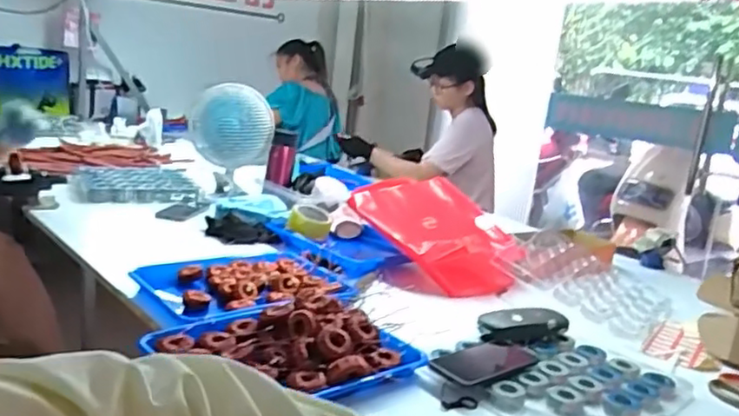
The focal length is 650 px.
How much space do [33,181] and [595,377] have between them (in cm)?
125.4

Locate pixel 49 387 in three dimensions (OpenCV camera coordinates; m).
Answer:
(-0.140, 0.079, 0.284)

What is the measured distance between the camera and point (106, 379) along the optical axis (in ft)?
0.968

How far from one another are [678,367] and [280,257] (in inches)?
28.22

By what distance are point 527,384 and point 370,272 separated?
1.437ft

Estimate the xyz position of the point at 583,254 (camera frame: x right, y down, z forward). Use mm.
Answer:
(452, 99, 1377)

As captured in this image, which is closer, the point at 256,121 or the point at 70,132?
the point at 256,121

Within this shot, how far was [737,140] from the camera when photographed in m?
2.590

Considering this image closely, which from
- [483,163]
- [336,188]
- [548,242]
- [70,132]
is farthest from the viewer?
[70,132]

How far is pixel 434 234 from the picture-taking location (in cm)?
139.4

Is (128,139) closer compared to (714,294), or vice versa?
(714,294)

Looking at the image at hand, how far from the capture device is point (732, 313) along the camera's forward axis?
1.085m

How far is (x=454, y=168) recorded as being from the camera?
220.6 cm

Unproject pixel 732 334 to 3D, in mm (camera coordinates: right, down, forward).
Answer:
(598, 209, 1072)

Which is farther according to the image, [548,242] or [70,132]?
[70,132]

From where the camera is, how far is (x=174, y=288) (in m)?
1.132

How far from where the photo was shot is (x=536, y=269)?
1.273 metres

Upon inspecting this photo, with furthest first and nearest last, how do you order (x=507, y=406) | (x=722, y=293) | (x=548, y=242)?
(x=548, y=242), (x=722, y=293), (x=507, y=406)

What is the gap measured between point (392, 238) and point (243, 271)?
293 mm

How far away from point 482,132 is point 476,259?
1.061 m

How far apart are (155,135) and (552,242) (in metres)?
1.649

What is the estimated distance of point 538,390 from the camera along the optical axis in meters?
0.871

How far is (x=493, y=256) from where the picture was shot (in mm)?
1216
